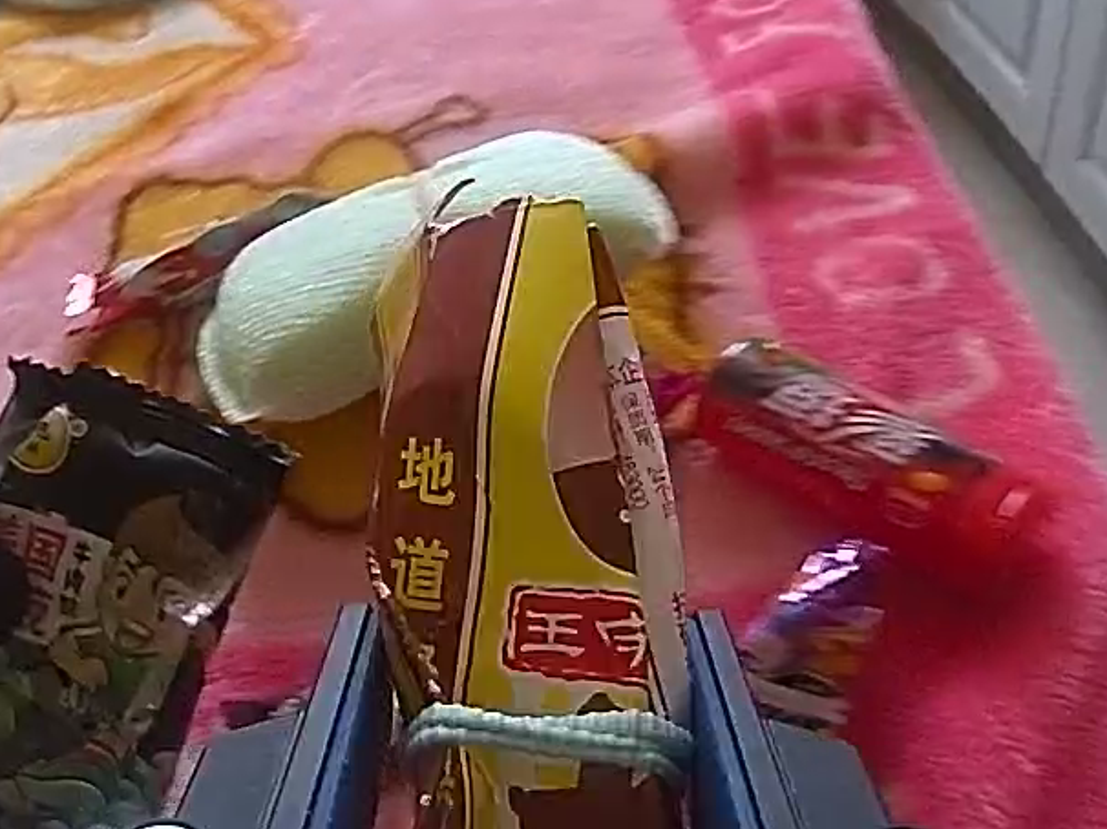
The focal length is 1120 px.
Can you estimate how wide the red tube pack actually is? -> 2.9 cm
